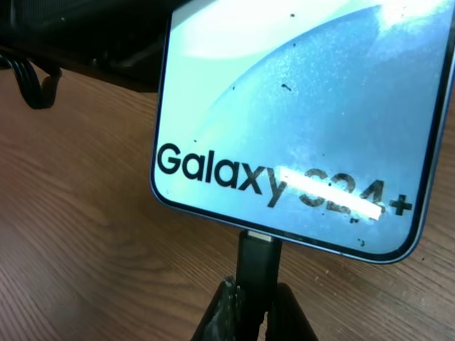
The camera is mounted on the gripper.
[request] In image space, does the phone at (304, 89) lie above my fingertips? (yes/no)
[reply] yes
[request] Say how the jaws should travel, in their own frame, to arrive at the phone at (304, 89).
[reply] right by 0.9 centimeters; up by 5.9 centimeters; forward by 0.5 centimeters
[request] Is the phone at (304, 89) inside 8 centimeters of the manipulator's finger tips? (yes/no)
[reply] yes
